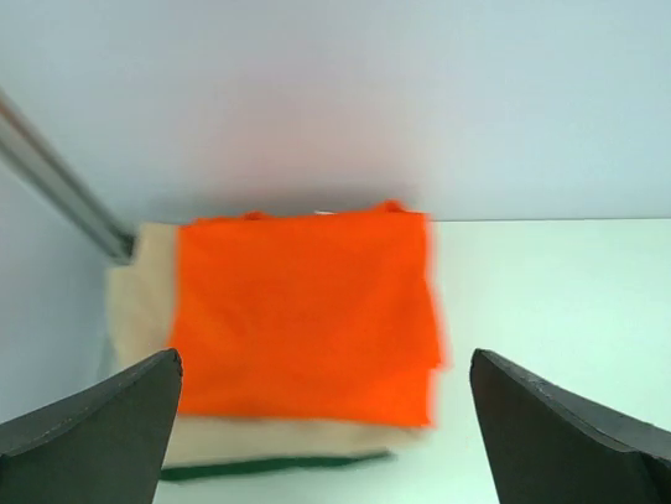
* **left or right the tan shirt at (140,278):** Left
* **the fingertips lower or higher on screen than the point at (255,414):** Higher
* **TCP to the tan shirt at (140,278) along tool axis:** 9 in
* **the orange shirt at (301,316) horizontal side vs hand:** Left
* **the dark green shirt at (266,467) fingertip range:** 12 in
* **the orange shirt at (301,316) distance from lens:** 16 in
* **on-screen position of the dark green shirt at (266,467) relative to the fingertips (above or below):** Below
